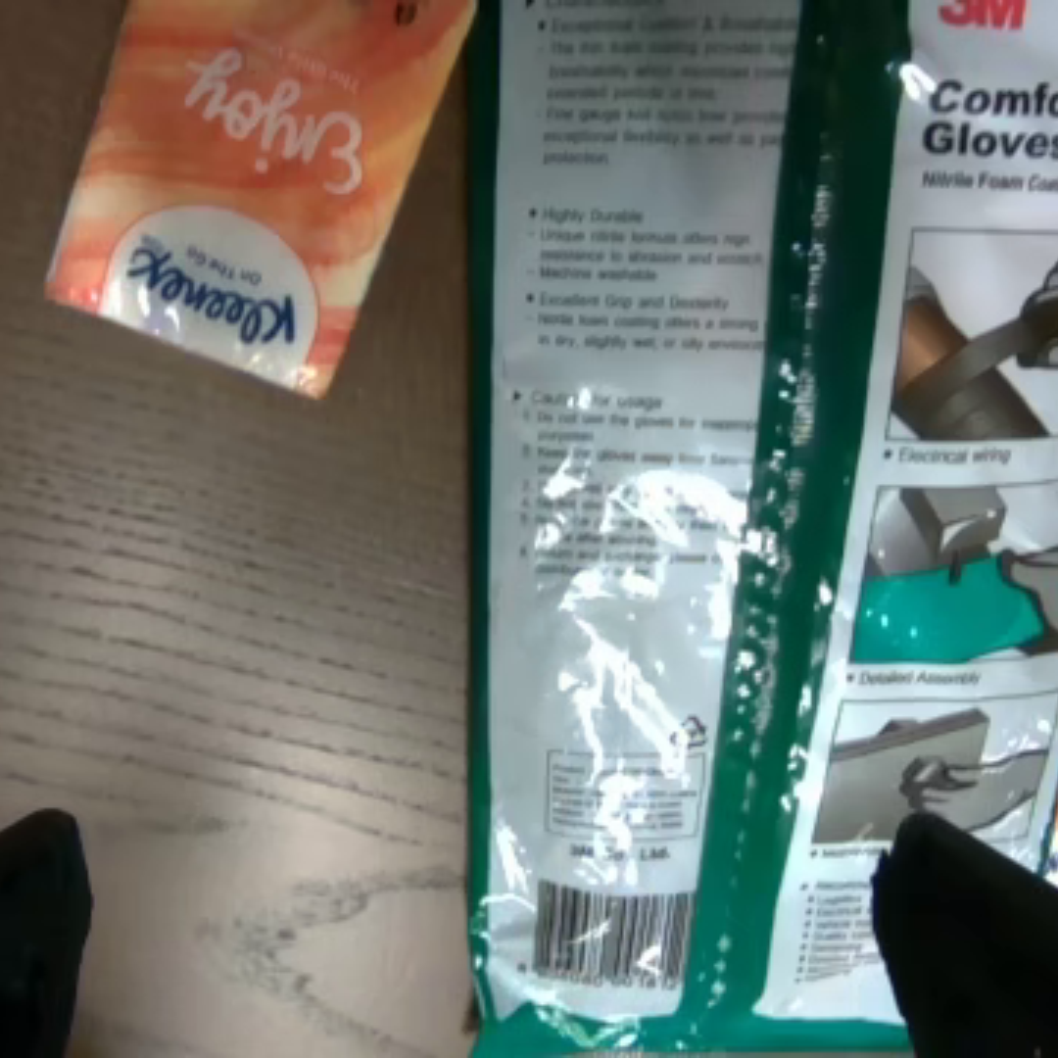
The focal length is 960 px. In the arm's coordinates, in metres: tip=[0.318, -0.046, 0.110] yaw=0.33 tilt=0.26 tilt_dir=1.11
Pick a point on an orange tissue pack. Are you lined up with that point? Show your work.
Orange tissue pack: at (274, 98)
Going straight down, the gripper lands at: (368, 534)
Offset right in the picture ≈ -0.016 m
Offset up in the picture ≈ 0.084 m
Picture right, in the arm's axes = (cos(yaw), sin(yaw)) = (cos(0.33), sin(0.33)) = (0.946, 0.324)
Picture up, in the arm's axes = (-sin(yaw), cos(yaw)) = (-0.324, 0.946)
Move = offset right · picture right + offset up · picture up = -0.016 · (0.946, 0.324) + 0.084 · (-0.324, 0.946) = (-0.042, 0.074) m
Target = tip + move = (0.318, -0.046) + (-0.042, 0.074) = (0.276, 0.028) m
Distance to move = √((-0.042)² + 0.074²) = 0.085 m
Lined up (within 0.02 m)? 0.085 ≥ 0.02, so no
